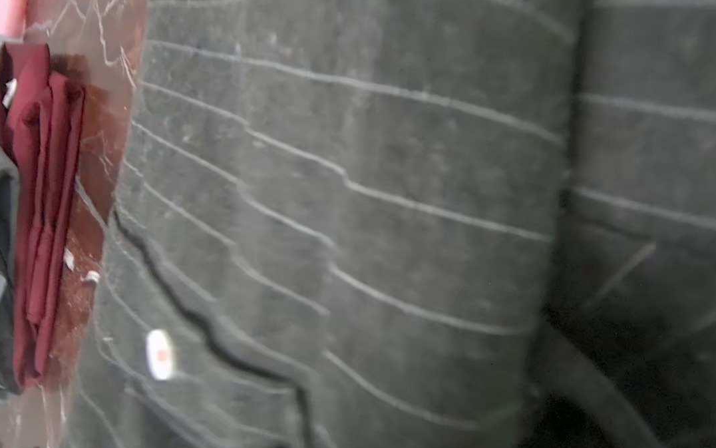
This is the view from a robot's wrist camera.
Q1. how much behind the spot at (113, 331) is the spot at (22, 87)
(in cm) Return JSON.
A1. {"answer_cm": 22}

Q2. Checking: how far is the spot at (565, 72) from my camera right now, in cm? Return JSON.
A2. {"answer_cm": 7}

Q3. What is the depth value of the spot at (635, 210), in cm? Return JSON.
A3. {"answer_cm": 6}

